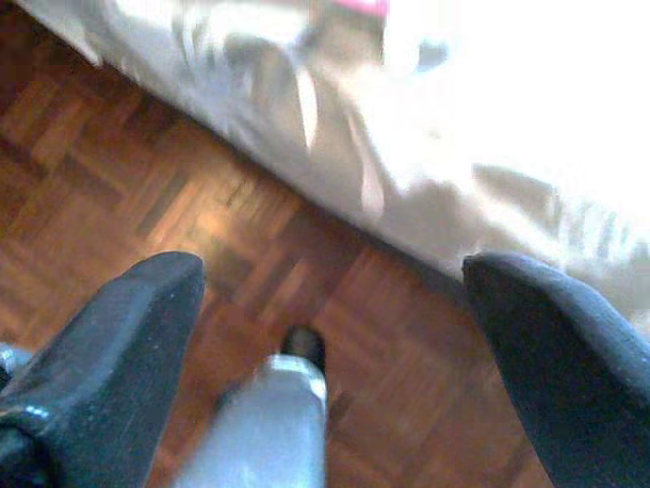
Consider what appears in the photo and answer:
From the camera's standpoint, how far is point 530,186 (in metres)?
0.230

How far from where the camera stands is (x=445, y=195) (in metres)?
0.237

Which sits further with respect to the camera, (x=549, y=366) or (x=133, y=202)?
(x=133, y=202)

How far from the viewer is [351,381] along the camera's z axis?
0.672 metres

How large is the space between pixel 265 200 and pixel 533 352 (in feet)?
2.038

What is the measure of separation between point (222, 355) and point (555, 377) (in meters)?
0.665

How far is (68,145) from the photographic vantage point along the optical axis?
0.705 m

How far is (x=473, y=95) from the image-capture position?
0.222 m

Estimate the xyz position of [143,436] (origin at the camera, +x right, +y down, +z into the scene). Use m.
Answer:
(-0.031, 0.034, 0.070)

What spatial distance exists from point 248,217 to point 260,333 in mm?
196

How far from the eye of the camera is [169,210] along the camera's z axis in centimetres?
69.1

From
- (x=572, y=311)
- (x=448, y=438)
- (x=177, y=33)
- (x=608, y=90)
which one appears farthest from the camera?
(x=448, y=438)

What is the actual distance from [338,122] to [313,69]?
0.033 metres

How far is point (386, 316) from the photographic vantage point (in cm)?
66.5

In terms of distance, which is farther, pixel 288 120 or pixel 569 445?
pixel 288 120

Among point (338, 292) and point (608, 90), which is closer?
point (608, 90)

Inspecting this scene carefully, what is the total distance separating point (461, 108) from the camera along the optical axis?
22.3cm

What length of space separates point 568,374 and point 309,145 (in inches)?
8.62

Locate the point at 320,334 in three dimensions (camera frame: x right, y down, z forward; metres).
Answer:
(-0.002, 0.158, 0.674)

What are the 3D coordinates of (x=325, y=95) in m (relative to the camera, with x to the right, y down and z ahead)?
(0.002, -0.085, 0.239)

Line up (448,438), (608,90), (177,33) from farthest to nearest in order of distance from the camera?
(448,438) → (177,33) → (608,90)

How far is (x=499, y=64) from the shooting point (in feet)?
0.732
